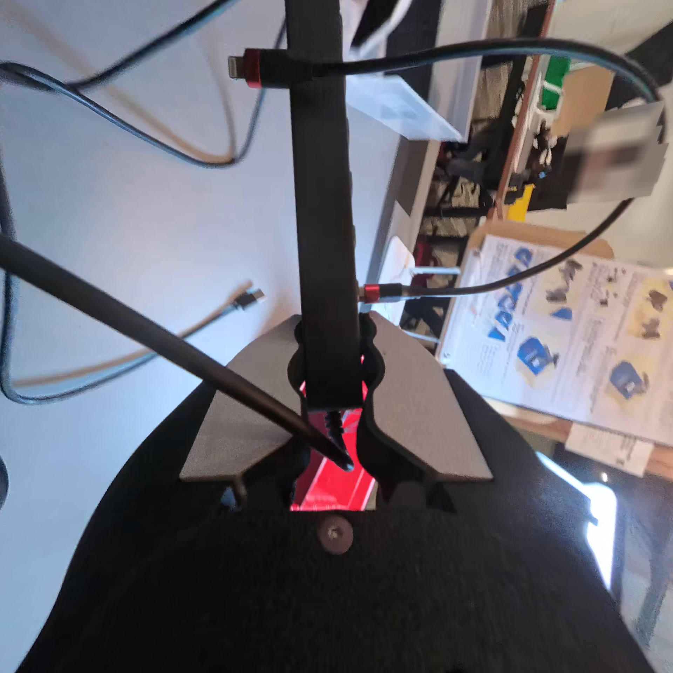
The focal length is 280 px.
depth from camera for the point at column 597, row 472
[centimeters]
262.0 cm

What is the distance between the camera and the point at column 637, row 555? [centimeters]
343.1 cm

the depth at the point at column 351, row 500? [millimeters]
517 mm

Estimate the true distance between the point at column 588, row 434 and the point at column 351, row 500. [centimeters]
247.1 cm

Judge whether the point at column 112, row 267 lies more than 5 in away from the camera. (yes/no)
yes

